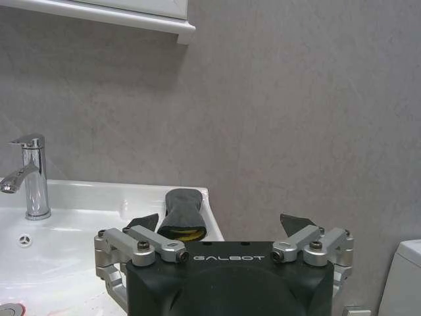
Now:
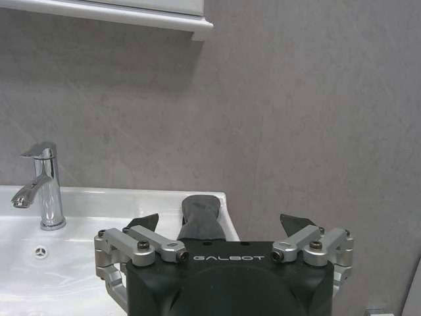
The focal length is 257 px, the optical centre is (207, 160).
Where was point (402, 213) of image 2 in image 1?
[375, 211]
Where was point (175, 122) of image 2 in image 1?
[161, 119]
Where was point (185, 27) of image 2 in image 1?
[170, 29]
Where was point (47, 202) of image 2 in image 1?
[33, 192]
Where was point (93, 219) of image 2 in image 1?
[78, 211]
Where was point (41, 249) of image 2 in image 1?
[25, 238]
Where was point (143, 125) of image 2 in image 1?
[130, 121]
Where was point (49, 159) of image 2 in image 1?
[37, 149]
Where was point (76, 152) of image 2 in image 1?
[64, 146]
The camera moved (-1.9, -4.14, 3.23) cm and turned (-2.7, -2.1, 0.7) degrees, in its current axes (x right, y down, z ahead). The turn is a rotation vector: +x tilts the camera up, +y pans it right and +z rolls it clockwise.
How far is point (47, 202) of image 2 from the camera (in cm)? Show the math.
In image 1: (33, 192)
Lens distortion: small
With the camera's turn undone = (33, 192) rotated by (2.7, 2.1, -0.7) degrees = (48, 181)
Disparity in y = 181 - 202 = -21 px
Pixels from centre = 181 - 160 = 21 px
Depth = (focal length * move down - pixels from centre * move ahead) / disparity = (257 * (-4.14) - 21 * 3.23) / (-21) = (-1063.98 - 67.83) / (-21) = -1131.81 / (-21) = 53.9 cm
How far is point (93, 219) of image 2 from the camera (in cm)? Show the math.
In image 1: (78, 211)
Lens distortion: small
With the camera's turn undone = (78, 211) rotated by (2.7, 2.1, -0.7) degrees = (91, 199)
Disparity in y = 199 - 219 = -20 px
Pixels from centre = 199 - 160 = 39 px
Depth = (focal length * move down - pixels from centre * move ahead) / disparity = (257 * (-4.14) - 39 * 3.23) / (-20) = (-1063.98 - 125.97) / (-20) = -1189.95 / (-20) = 59.5 cm
